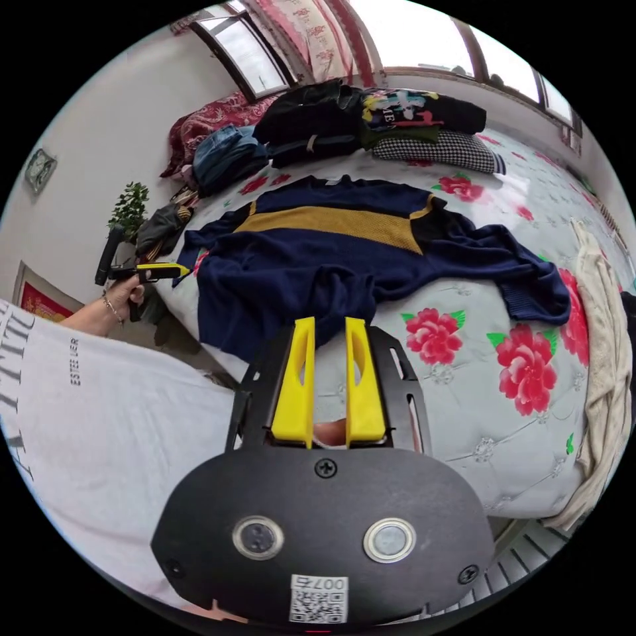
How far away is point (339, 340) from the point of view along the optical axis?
9.33 inches

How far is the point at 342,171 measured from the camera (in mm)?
410

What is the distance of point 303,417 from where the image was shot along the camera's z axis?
6.4 centimetres

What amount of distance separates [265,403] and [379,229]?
0.31 m

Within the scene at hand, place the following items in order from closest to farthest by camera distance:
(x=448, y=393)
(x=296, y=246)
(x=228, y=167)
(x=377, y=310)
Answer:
(x=448, y=393) → (x=377, y=310) → (x=296, y=246) → (x=228, y=167)

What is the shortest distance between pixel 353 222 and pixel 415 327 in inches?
8.46

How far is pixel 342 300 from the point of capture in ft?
0.76

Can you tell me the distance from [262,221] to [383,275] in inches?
12.98

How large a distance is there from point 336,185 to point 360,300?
0.34 metres

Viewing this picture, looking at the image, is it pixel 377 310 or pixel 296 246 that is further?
pixel 296 246

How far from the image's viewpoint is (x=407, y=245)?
0.25 meters

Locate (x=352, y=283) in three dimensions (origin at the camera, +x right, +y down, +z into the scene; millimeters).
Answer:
(46, -53, 241)

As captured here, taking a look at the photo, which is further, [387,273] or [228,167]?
[228,167]

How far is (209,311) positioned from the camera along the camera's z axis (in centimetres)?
32.6

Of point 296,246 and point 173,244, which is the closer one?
point 296,246

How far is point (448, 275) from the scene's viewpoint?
0.22 metres

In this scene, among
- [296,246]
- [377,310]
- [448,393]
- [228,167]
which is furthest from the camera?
[228,167]

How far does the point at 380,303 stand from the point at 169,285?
24.00 inches

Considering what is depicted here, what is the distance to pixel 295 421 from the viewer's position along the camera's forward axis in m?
0.06

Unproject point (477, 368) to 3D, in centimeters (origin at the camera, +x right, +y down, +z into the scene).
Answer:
(19.0, 5.2, 16.8)

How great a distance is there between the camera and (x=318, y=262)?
0.950 feet

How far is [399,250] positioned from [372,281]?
0.250ft

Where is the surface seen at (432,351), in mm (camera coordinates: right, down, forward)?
(136, 33, 195)
